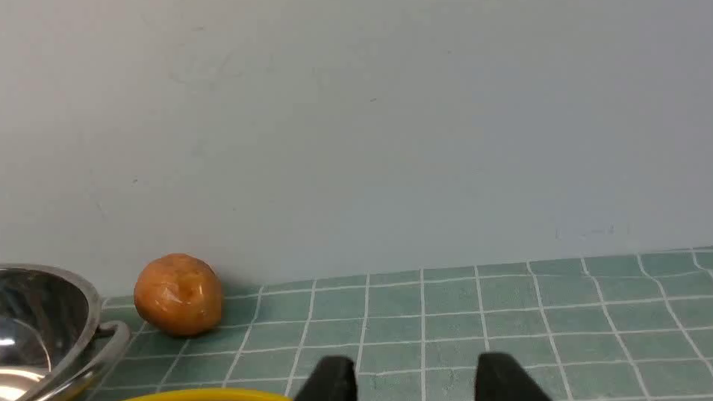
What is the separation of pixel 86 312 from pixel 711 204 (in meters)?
0.503

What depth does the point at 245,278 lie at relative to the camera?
629mm

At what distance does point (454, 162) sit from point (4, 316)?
1.253ft

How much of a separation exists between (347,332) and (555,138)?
0.769 feet

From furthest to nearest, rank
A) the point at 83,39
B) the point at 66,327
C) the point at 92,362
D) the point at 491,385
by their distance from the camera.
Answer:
the point at 83,39 > the point at 66,327 > the point at 92,362 > the point at 491,385

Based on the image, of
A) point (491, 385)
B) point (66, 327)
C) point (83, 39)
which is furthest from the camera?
point (83, 39)

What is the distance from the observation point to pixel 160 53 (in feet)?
1.832

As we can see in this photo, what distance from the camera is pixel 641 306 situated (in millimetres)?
514

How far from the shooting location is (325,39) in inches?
21.44

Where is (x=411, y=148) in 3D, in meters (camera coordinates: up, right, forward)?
(0.044, 0.047, 0.572)

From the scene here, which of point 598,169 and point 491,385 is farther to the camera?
point 598,169

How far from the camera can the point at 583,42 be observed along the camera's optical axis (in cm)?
52.8

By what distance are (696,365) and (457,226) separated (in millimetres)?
226

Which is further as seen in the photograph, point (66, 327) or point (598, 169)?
point (598, 169)

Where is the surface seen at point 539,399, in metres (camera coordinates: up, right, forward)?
(-0.028, 0.026, 0.095)

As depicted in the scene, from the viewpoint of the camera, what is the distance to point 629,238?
0.588 metres

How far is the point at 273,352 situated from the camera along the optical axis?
52.1 cm

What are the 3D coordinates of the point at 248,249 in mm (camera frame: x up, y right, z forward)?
(-44, -97, 618)

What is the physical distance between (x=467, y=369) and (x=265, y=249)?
23.2 centimetres

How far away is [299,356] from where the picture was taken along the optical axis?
0.511m

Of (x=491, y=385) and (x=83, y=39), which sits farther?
(x=83, y=39)

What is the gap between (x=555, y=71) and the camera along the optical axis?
1.767ft

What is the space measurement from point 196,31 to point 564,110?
0.990 feet
